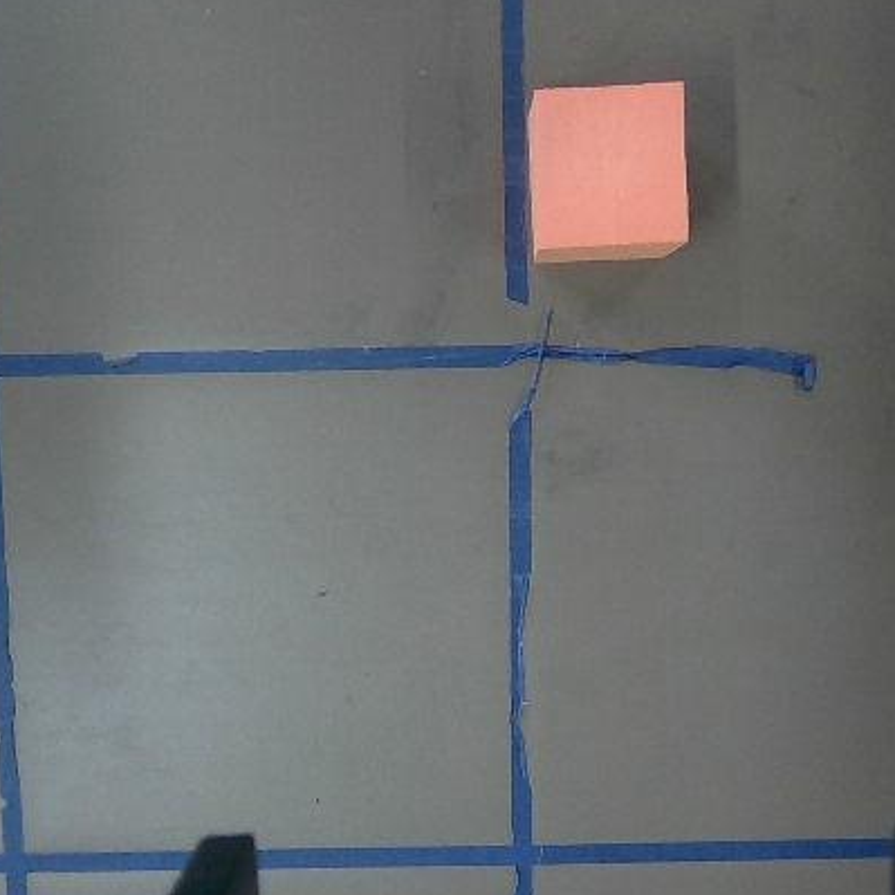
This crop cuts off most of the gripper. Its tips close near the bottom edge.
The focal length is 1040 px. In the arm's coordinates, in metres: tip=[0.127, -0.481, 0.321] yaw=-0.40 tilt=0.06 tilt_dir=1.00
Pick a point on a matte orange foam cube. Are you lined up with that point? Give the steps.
Matte orange foam cube: pixel (609, 144)
Going straight down, the gripper lands at: (517, 573)
Gap right in the image ≈ 0.037 m
Gap up in the image ≈ 0.176 m
Image right, in the arm's axes = (cos(yaw), sin(yaw)) = (cos(-0.40), sin(-0.40)) = (0.921, -0.389)
Image up, in the arm's axes = (-sin(yaw), cos(yaw)) = (0.389, 0.921)
Move = gap right × image right + gap up × image up = 0.037 × (0.921, -0.389) + 0.176 × (0.389, 0.921) = (0.103, 0.148) m
New position = tip + move = (0.127, -0.481) + (0.103, 0.148) = (0.230, -0.333) m
Distance to move = √(0.103² + 0.148²) = 0.180 m
Lined up (within 0.02 m)? 0.180 ≥ 0.02, so no
